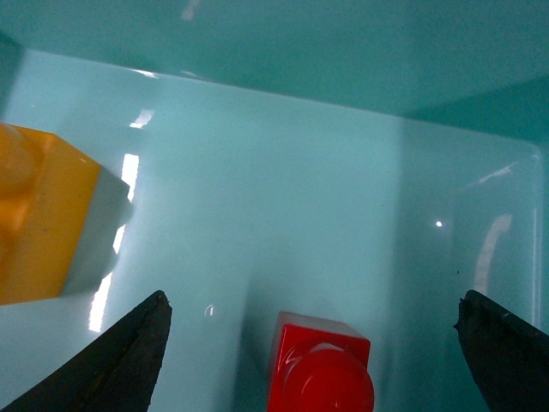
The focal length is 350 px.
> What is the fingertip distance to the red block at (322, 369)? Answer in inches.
About 0.9 in straight-line.
